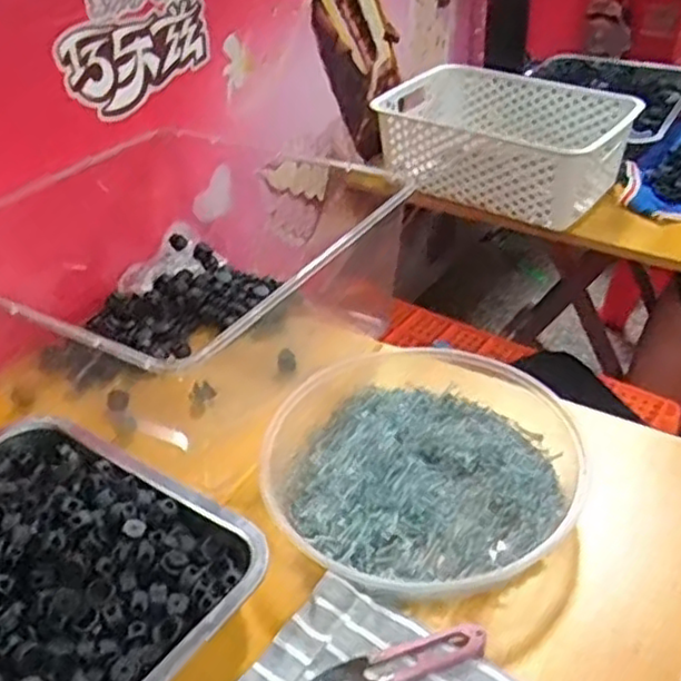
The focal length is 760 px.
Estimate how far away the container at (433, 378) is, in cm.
55.2
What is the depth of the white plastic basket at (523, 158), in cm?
103.3
